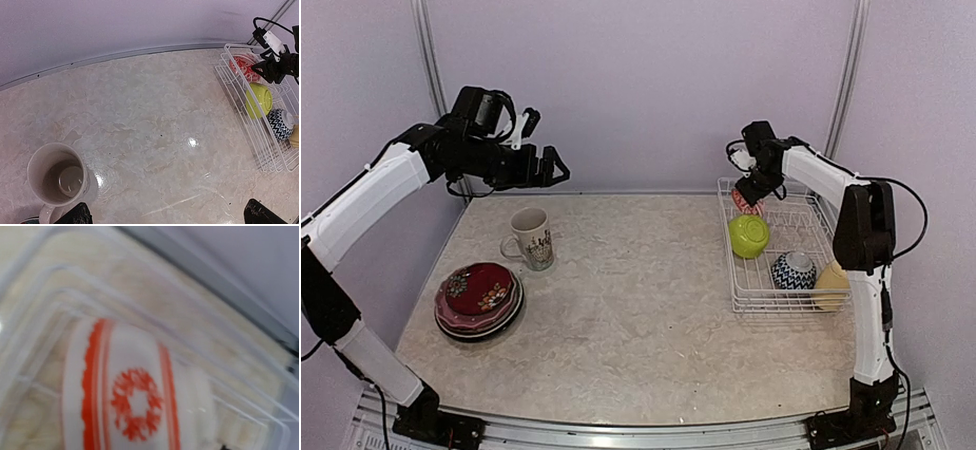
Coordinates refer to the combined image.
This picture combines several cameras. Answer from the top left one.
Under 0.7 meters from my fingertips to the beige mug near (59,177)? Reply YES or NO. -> YES
